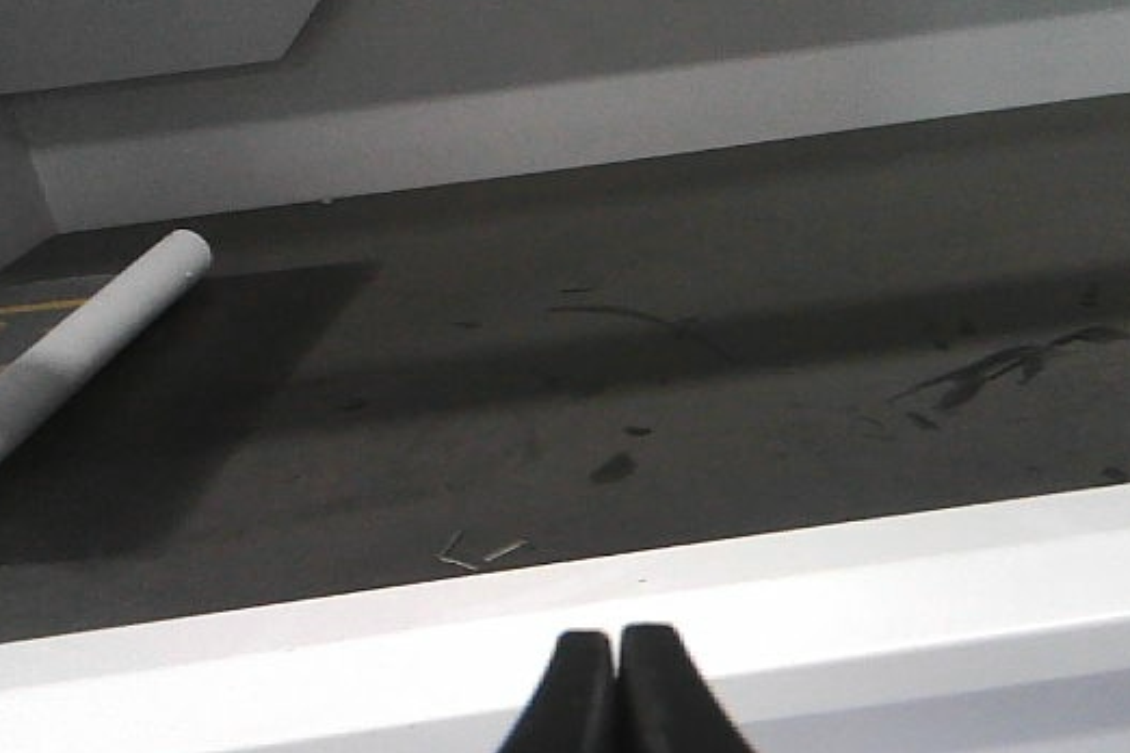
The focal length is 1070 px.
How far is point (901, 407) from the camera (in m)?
0.476
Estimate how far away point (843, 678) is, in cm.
31.2
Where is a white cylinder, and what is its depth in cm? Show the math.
Location: (20, 397)
Endpoints: (41, 338), (84, 384)
Span in pixels = sqrt((84 - 41)**2 + (384 - 338)**2) = 63 px
Actual span ~ 3.3 cm
Depth = focal length * actual span / span in pixels = 1070 * 3.3 / 63 = 56.0 cm
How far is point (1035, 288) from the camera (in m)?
0.587
